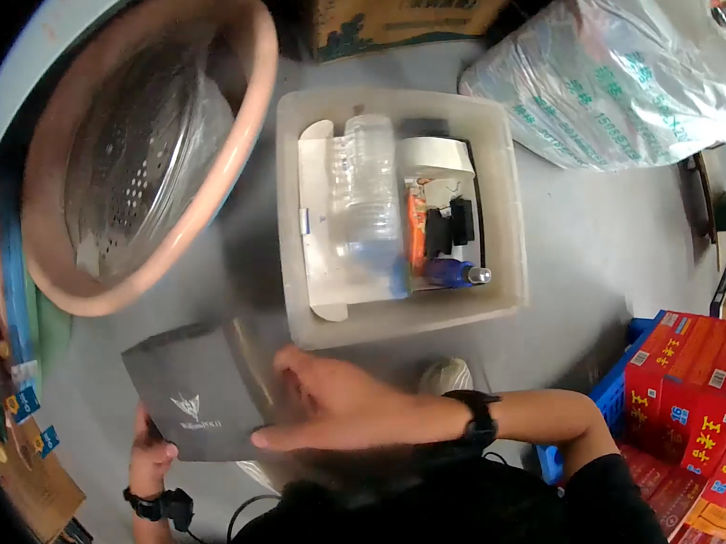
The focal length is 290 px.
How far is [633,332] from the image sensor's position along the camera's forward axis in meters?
0.593

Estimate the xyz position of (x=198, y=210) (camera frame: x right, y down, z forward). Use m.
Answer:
(-0.182, -0.067, 0.279)

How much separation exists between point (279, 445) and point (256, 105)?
34.2cm

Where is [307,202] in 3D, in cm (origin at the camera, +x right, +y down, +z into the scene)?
(-7.6, -9.4, 38.4)

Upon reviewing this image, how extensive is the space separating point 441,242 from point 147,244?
17.60 inches

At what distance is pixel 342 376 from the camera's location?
0.224 meters

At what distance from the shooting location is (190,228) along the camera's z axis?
0.915ft

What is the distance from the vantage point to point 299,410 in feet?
0.682

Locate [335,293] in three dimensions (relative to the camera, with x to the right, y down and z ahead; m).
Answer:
(-0.037, 0.029, 0.390)

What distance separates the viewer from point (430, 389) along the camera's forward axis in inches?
19.51

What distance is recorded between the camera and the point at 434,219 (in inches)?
17.88

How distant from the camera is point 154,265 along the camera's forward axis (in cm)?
27.6

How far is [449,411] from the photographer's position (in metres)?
0.212

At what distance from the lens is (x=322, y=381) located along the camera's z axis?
0.219 m
